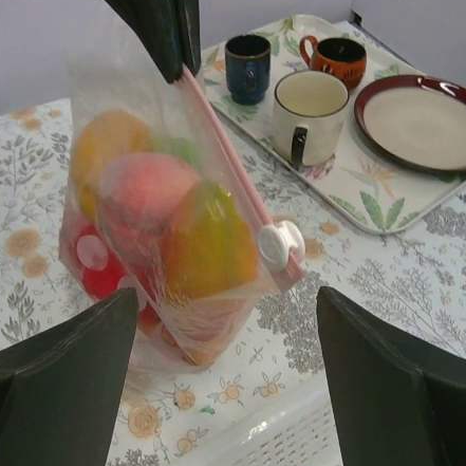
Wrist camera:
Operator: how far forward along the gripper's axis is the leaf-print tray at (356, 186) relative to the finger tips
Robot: 31.0 cm
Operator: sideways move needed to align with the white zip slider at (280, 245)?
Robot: 1.8 cm to the right
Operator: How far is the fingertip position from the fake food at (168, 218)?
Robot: 8.1 cm
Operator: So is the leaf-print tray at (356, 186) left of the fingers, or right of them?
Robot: Right
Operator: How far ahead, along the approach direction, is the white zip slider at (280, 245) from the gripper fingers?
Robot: 0.6 cm
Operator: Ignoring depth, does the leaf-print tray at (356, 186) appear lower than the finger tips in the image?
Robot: No
